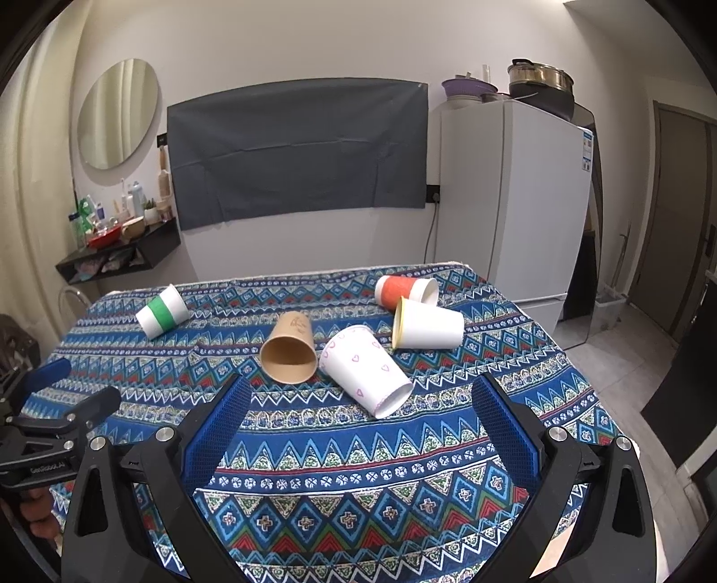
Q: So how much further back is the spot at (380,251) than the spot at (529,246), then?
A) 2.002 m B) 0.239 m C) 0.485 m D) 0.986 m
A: C) 0.485 m
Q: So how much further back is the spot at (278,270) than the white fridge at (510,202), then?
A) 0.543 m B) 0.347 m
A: A) 0.543 m
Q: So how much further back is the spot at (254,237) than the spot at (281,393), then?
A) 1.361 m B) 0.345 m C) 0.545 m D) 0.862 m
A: D) 0.862 m
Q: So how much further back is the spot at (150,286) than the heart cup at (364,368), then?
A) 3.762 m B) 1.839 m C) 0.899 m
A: C) 0.899 m
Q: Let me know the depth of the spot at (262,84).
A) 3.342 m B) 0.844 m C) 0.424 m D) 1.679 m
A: B) 0.844 m
